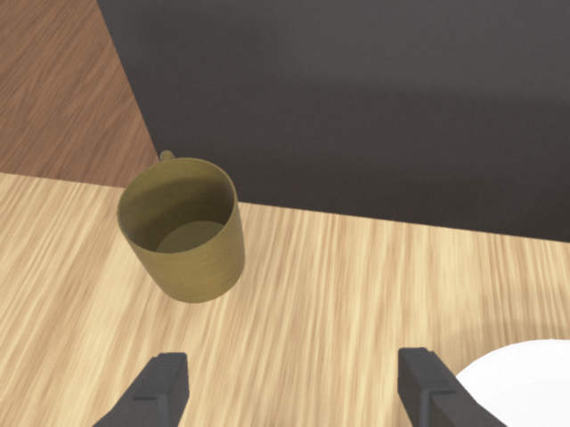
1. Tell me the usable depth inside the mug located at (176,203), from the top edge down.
roughly 8 centimetres
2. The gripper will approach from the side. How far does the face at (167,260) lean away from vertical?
roughly 0 degrees
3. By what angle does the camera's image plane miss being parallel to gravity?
roughly 56 degrees
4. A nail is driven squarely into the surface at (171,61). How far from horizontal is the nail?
roughly 0 degrees
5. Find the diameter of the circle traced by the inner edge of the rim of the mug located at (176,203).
roughly 8 centimetres
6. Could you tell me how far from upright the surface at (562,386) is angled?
roughly 90 degrees
